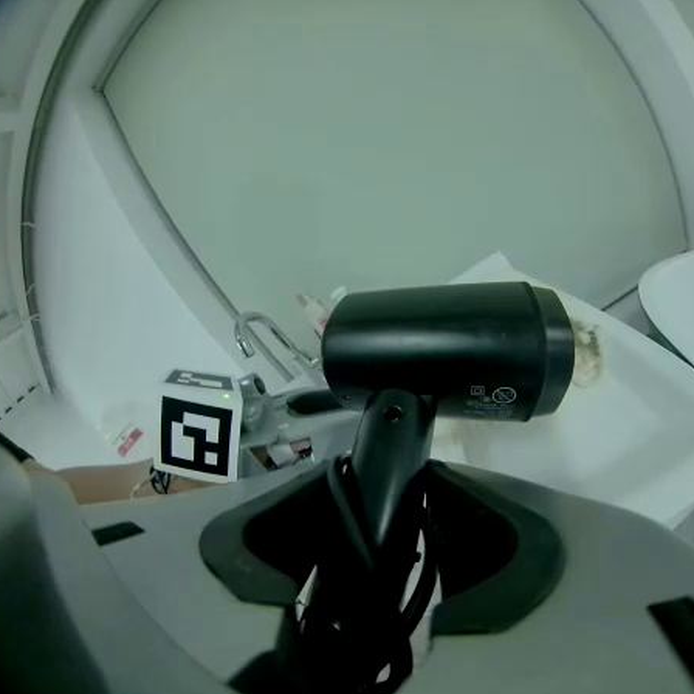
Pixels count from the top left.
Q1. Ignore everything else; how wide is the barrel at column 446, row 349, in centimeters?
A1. 6.4 cm

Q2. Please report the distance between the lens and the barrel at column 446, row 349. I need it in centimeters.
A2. 10.2 cm

